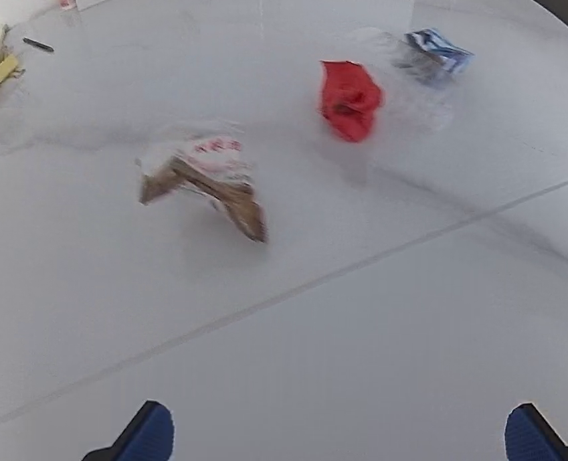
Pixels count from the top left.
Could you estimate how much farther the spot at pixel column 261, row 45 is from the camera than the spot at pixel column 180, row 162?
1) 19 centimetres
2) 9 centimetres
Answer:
1)
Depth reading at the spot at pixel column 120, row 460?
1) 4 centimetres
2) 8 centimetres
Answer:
2)
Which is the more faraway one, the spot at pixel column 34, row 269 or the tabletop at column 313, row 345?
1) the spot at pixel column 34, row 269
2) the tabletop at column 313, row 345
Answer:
1)
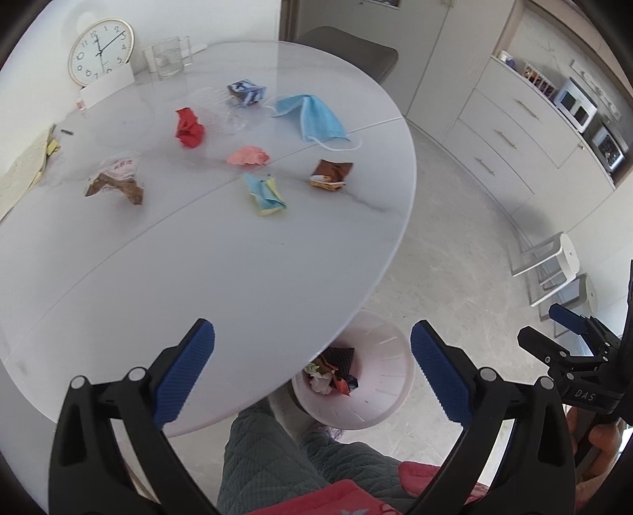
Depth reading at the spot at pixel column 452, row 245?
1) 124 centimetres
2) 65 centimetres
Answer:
1)
